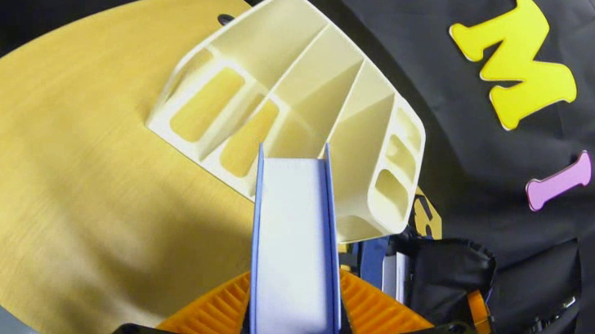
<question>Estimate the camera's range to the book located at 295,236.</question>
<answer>about 12.0 centimetres</answer>
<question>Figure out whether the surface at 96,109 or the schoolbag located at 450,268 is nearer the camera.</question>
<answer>the surface at 96,109</answer>
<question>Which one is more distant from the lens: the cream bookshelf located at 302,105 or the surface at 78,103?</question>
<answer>the cream bookshelf located at 302,105</answer>
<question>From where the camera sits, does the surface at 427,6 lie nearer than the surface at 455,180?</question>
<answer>yes</answer>
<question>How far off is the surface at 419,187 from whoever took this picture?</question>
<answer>about 79.0 centimetres</answer>
